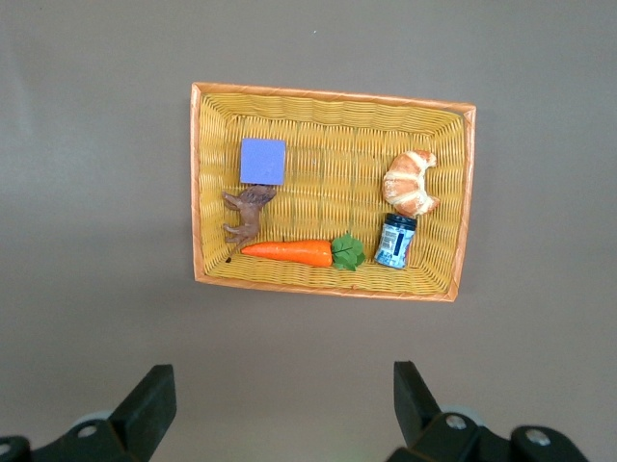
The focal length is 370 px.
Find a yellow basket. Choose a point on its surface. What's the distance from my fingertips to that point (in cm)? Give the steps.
Where the fingertips would meet: pixel (286, 368), depth ≈ 16.4 cm
Yellow basket: pixel (343, 139), depth ≈ 57.4 cm
Forward = object depth - fingertip depth = 57.4 - 16.4 = 41.0 cm
Right of the fingertips ≈ 6.2 cm
Down from the fingertips ≈ -20.4 cm
Straight-line distance = √(forward² + right² + down²) = √(41.0² + 6.2² + (-20.4)²) = 46.2 cm
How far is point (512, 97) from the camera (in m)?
0.569
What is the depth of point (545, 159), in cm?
58.3
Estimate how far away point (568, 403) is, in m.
0.644
